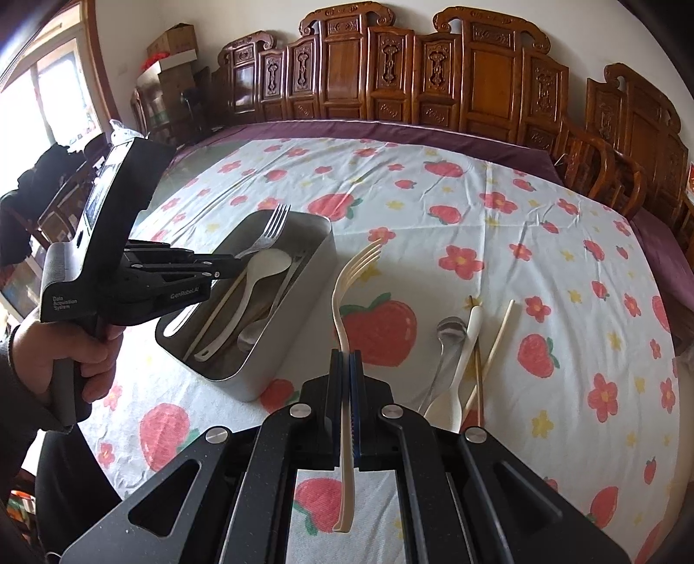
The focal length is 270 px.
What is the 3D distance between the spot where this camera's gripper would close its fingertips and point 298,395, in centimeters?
11.2

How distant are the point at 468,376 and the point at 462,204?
27.5 centimetres

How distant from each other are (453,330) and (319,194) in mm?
307

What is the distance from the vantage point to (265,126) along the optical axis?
1199 millimetres

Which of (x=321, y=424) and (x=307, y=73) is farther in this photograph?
(x=307, y=73)

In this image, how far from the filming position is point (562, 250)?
0.293 m

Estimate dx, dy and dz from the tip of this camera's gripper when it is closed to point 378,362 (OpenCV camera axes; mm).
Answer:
(28, 25, 102)

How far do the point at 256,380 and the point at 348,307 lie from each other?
0.386ft

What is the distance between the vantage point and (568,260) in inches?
11.10

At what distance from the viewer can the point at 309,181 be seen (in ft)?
1.505

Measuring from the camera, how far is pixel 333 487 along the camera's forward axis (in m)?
0.165

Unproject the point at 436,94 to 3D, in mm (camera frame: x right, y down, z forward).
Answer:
(387, -848, 865)

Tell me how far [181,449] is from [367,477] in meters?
0.172

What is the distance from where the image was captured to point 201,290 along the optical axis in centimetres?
16.0

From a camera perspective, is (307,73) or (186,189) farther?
(307,73)

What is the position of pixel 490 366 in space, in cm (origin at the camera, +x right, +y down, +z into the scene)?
(13.3, 6.8, 21.3)

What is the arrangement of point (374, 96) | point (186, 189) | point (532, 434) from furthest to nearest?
point (374, 96), point (186, 189), point (532, 434)

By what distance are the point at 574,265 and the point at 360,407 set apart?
14.98 inches

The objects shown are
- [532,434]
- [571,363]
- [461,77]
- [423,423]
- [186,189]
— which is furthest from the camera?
[461,77]

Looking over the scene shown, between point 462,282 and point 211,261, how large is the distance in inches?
10.00

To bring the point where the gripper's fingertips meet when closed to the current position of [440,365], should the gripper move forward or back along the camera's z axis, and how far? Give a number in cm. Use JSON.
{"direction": "forward", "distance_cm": 9.3}

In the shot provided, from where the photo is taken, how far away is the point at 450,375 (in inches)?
8.45

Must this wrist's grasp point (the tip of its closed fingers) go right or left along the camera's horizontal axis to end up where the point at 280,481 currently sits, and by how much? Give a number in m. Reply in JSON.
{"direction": "left", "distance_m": 0.017}

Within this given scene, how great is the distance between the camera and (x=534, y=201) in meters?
0.375

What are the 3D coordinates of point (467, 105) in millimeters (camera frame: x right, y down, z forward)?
(512, -785, 831)

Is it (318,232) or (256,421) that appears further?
(318,232)

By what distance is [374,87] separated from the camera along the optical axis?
3.151 ft
